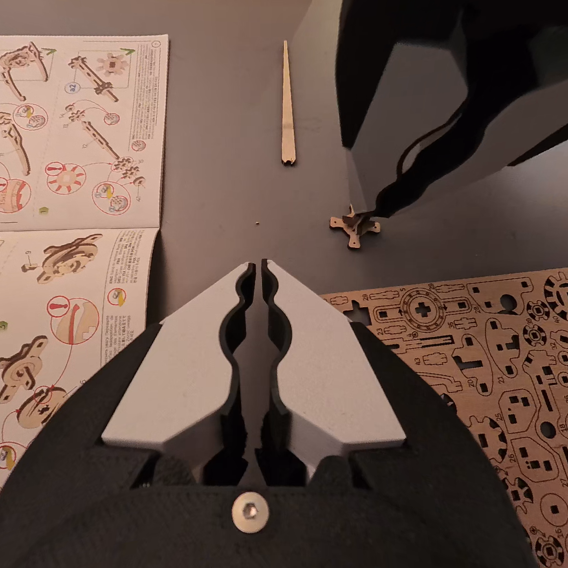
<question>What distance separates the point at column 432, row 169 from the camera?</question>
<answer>approx. 13.1 cm</answer>
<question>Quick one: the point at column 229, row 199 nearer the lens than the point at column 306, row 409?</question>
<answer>nope</answer>
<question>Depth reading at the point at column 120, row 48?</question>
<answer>approx. 21.7 cm</answer>
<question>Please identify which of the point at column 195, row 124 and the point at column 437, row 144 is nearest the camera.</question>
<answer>the point at column 437, row 144</answer>
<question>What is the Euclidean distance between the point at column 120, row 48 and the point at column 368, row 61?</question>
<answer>approx. 21.8 cm</answer>
